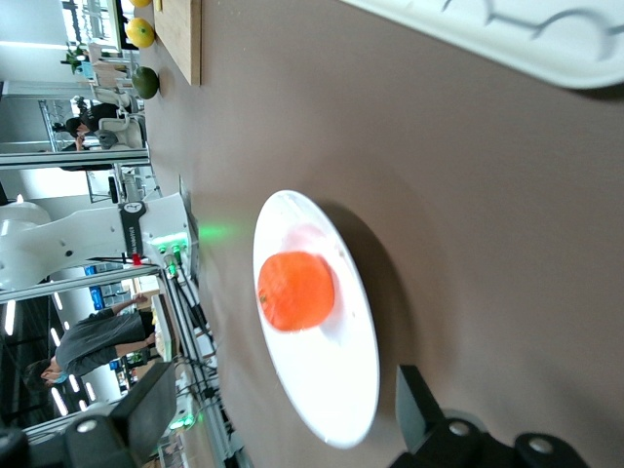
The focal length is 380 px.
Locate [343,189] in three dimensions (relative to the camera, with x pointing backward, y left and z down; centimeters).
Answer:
(-28.7, -2.2, -3.5)

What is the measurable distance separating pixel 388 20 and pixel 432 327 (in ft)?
0.597

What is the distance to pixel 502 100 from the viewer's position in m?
0.164

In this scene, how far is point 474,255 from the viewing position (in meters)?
0.191

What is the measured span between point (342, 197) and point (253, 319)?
32.7cm

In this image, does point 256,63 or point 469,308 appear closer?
point 469,308

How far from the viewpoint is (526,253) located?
16.6 cm

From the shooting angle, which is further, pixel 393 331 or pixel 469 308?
pixel 393 331

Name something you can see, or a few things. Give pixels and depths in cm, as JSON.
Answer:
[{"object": "plate", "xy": [331, 391], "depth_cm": 32.5}]

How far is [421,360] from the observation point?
240 mm

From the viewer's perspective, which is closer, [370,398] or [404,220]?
[404,220]

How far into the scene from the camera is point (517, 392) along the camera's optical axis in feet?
0.598

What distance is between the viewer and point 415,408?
11.9 cm

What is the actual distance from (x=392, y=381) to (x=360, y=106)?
7.66 inches

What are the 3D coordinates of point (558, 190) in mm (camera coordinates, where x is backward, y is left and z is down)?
(-150, -98, -18)

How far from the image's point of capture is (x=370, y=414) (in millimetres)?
254

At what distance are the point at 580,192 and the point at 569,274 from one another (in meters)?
0.033

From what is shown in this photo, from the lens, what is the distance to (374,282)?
0.270 meters
